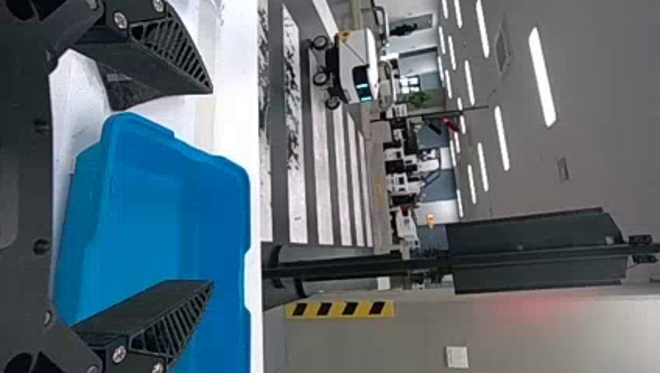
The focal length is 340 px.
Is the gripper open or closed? The gripper is open, with its two black fingers spread apart.
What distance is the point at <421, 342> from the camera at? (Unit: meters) 2.23
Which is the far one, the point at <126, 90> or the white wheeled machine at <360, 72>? white wheeled machine
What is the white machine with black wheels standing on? The striped floor
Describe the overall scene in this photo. The view is turned on its side and shows a large indoor space with rows of bright ceiling lights. Black gripper fingers reach over a blue container on a white surface. Beyond it are a striped floor, a white wheeled machine and a row of other equipment.
